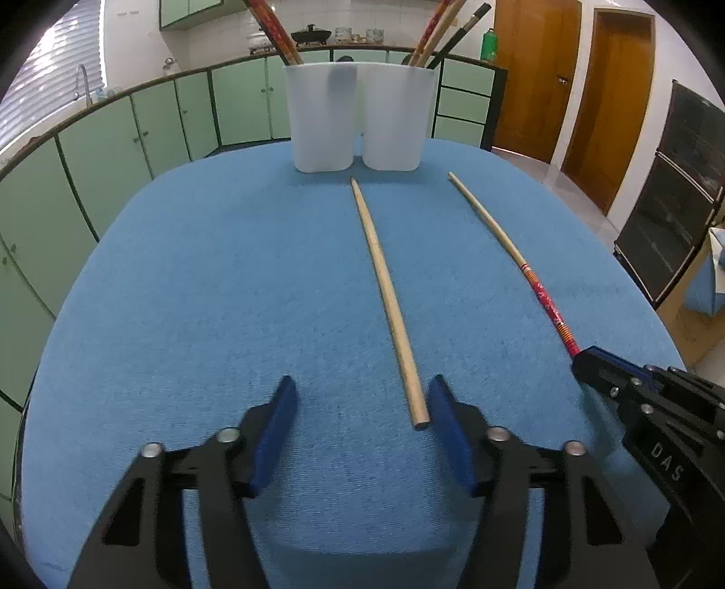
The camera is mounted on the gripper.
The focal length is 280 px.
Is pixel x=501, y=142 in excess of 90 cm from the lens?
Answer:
yes
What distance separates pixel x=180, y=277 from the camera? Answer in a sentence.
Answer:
The camera is separated from pixel x=180, y=277 by 16.7 cm.
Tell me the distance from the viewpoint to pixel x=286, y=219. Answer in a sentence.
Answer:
Pixel x=286, y=219 has a depth from the camera of 21.0 cm.
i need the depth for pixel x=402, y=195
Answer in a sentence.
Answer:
The camera is separated from pixel x=402, y=195 by 24.1 cm.
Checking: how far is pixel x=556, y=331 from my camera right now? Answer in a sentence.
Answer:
Pixel x=556, y=331 sits 14.8 cm from the camera.
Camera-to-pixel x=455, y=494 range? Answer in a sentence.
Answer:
The distance between the lens and pixel x=455, y=494 is 9.3 cm.
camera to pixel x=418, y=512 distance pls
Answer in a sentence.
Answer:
The z-distance from the camera to pixel x=418, y=512 is 8.8 cm.
